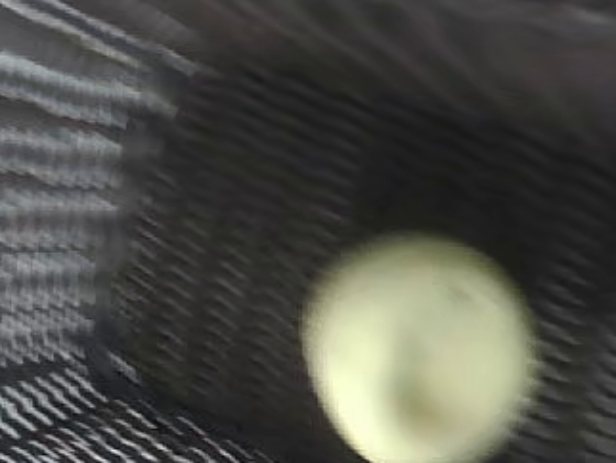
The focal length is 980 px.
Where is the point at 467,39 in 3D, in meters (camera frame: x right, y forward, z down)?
(0.036, 0.219, -0.043)

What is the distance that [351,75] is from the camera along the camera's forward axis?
294 mm

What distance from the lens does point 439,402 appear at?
293mm

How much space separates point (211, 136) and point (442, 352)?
10.6 cm

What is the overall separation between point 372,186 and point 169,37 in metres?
0.078

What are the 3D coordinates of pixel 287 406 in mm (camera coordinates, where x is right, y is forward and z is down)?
(-7, 326, 58)

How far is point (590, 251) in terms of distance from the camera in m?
0.282

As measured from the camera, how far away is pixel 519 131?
0.279 m

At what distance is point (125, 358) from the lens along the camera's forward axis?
34.8cm

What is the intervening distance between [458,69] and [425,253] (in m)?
0.076

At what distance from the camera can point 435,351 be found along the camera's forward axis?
29.6 centimetres

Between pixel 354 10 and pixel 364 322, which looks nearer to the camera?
pixel 354 10

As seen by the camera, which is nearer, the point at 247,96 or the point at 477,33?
the point at 477,33

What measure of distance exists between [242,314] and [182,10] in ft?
0.336

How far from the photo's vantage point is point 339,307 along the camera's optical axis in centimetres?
31.6

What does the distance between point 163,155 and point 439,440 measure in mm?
135

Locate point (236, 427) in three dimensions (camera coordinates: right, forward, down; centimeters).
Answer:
(-2.4, 33.2, 6.6)

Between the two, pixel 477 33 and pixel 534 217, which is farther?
pixel 534 217

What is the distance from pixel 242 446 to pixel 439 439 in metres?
0.073

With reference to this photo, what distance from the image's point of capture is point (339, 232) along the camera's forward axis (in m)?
0.328

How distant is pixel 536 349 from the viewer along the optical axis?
285 mm
